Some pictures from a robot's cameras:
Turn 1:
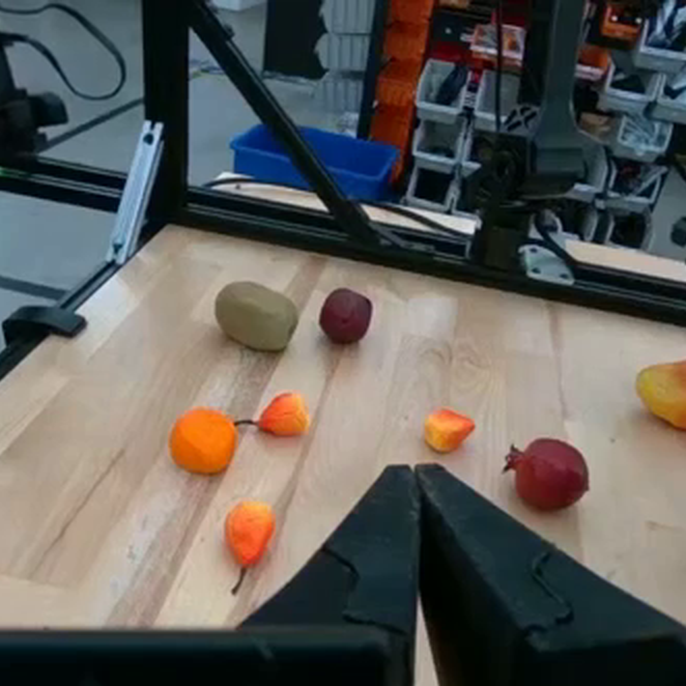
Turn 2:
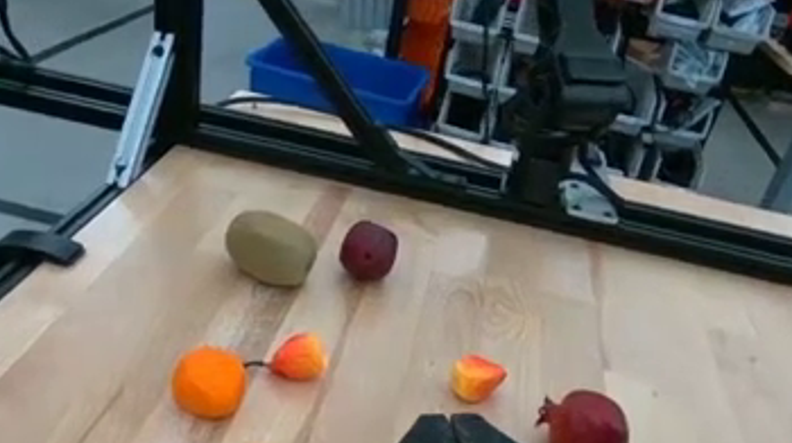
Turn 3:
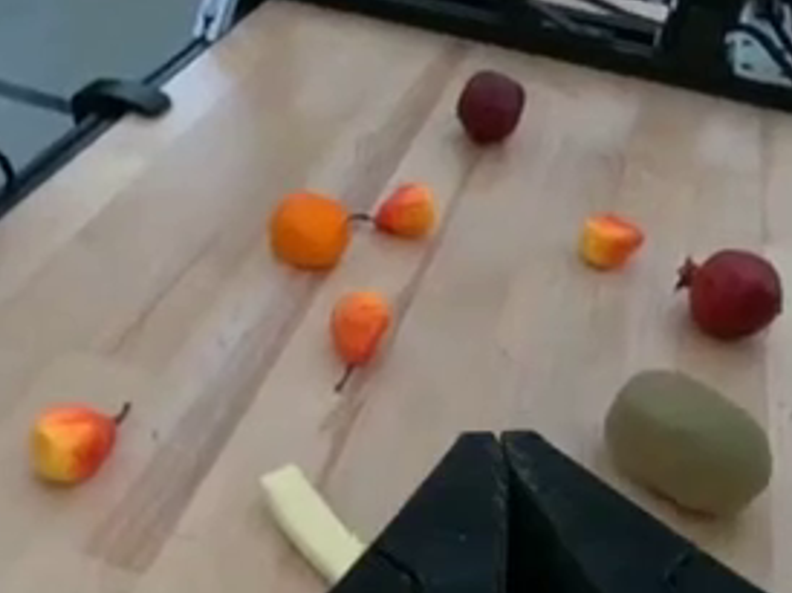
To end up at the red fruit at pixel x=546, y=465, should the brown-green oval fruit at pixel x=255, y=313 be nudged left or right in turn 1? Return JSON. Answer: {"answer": "right"}
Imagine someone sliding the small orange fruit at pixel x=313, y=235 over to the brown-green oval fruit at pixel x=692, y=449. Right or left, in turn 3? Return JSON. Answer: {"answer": "right"}
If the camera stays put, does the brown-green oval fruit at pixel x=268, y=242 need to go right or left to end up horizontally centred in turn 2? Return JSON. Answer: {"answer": "right"}
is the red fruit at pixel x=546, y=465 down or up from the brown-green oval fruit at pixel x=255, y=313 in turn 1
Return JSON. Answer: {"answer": "down"}
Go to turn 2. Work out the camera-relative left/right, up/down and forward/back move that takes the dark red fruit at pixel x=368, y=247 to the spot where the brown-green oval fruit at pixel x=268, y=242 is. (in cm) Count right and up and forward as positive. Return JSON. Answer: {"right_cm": -7, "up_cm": 0, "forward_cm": -2}
